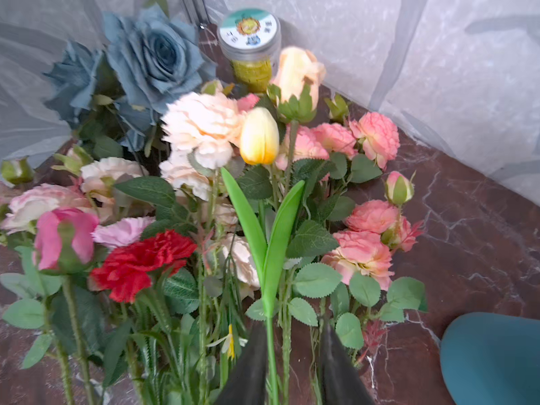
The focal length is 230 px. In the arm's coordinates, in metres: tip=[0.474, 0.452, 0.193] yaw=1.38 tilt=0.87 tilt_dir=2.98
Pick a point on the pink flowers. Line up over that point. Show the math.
Pink flowers: at (361, 252)
Spot straight below the gripper: (296, 320)
Offset right in the picture ≈ 0.062 m
Offset up in the picture ≈ 0.055 m
Picture right, in the arm's axes = (cos(yaw), sin(yaw)) = (cos(1.38), sin(1.38)) = (0.190, 0.982)
Picture up, in the arm's axes = (-sin(yaw), cos(yaw)) = (-0.982, 0.190)
Move = offset right × picture right + offset up × picture up = 0.062 × (0.190, 0.982) + 0.055 × (-0.982, 0.190) = (-0.042, 0.071) m
Target = tip + move = (0.474, 0.452) + (-0.042, 0.071) = (0.432, 0.523) m
Length of the move = √((-0.042)² + 0.071²) = 0.082 m
Lined up to begin with (within 0.02 m)? 0.082 ≥ 0.02, so no
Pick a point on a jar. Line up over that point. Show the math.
Jar: at (249, 46)
Spot straight below the gripper: (296, 320)
Offset right in the picture ≈ -0.060 m
Offset up in the picture ≈ 0.294 m
Picture right, in the arm's axes = (cos(yaw), sin(yaw)) = (cos(1.38), sin(1.38)) = (0.190, 0.982)
Picture up, in the arm's axes = (-sin(yaw), cos(yaw)) = (-0.982, 0.190)
Move = offset right × picture right + offset up × picture up = -0.060 × (0.190, 0.982) + 0.294 × (-0.982, 0.190) = (-0.300, -0.003) m
Target = tip + move = (0.474, 0.452) + (-0.300, -0.003) = (0.174, 0.449) m
Length of the move = √((-0.300)² + (-0.003)²) = 0.300 m
Lined up to begin with (within 0.02 m)? 0.300 ≥ 0.02, so no
